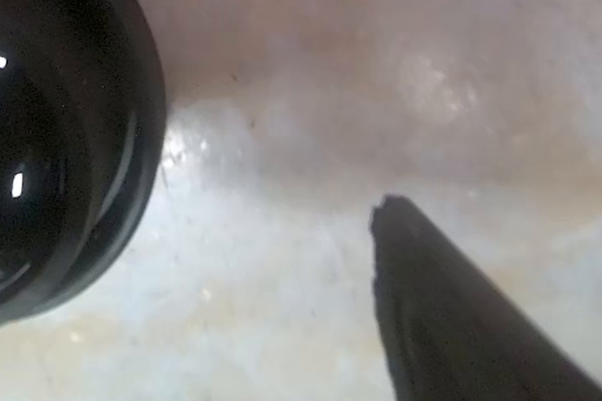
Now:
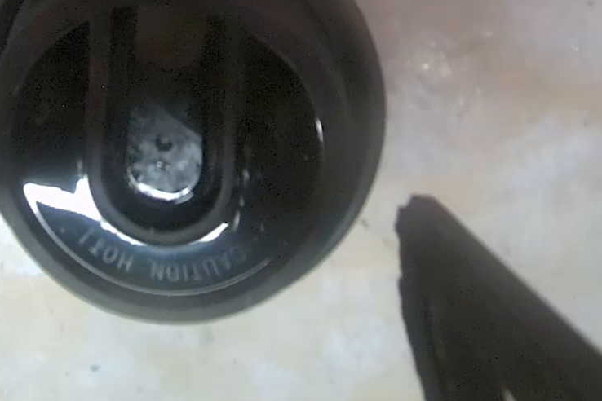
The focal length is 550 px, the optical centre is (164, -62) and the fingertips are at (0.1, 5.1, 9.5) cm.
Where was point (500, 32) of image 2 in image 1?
[564, 120]
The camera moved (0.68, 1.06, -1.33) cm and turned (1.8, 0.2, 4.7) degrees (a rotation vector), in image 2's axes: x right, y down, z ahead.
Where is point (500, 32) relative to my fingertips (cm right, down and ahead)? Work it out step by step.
Same point in image 1: (564, 120)
Lens distortion: small
With the camera's turn undone = (564, 120) rotated by (-1.8, -0.2, -4.7) degrees = (579, 105)
Disparity in x = 579 - 500 = 79 px
Pixels from centre = 579 - 164 = 415 px
Depth = (focal length × move right - pixels from centre × move ahead) / disparity = (550 × 0.68 - 415 × (-1.33)) / 79 = (374 - (-551.95)) / 79 = 925.95 / 79 = 11.7 cm
Right of the camera = (x - centre x) × depth / focal length = (500 - 164) × 11.7 / 550 = 7.1 cm
Down from the camera = (y - centre y) × depth / focal length = (32 - (-62)) × 11.7 / 550 = 2.0 cm
Offset = (right, down, depth) - fingertips = (7.1, 2.0, 11.7) - (0.1, 5.1, 9.5) = (7.0, -3.1, 2.2) cm
Would closing now pinch that exact spot? no
